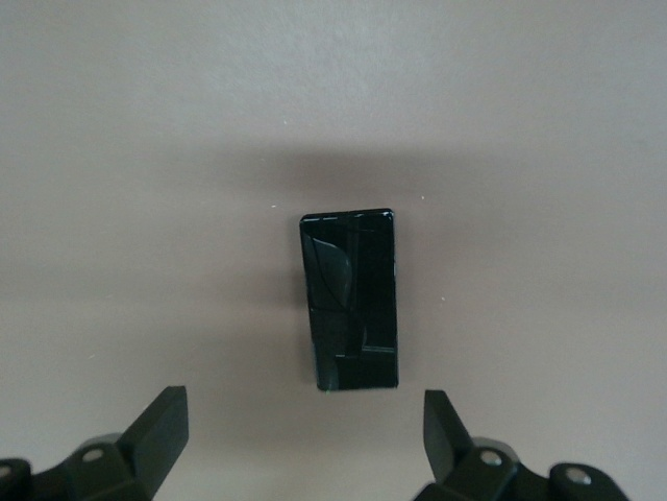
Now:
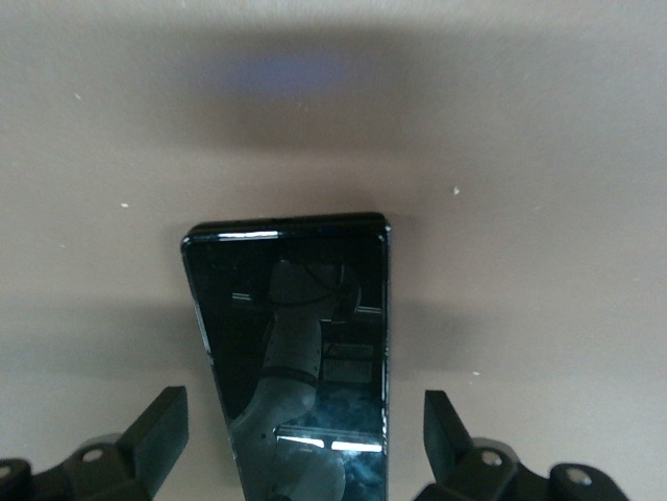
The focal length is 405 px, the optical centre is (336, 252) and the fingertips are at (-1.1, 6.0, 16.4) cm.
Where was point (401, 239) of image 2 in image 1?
[400, 223]
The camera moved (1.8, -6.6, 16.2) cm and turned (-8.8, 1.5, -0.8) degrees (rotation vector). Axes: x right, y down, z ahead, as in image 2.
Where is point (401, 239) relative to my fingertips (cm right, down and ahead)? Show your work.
Same point in image 1: (400, 223)
Lens distortion: small
Corrected for the turn = (400, 223) rotated by (8.8, -1.5, 0.8) degrees = (391, 160)
Disparity in y = 160 - 239 = -79 px
Pixels from centre = 160 - 252 = -92 px
Depth = (focal length × move down - pixels from centre × move ahead) / disparity = (405 × (-6.6) - (-92) × 16.2) / (-79) = (-2673 - (-1490.4)) / (-79) = -1182.6 / (-79) = 15.0 cm
Right of the camera = (x - centre x) × depth / focal length = (401 - 336) × 15.0 / 405 = 2.4 cm
Down from the camera = (y - centre y) × depth / focal length = (239 - 252) × 15.0 / 405 = -0.5 cm
Offset = (right, down, depth) - fingertips = (2.4, -0.5, 15.0) - (-1.1, 6.0, 16.4) = (3.5, -6.5, -1.4) cm
Would closing now pinch that exact spot? no
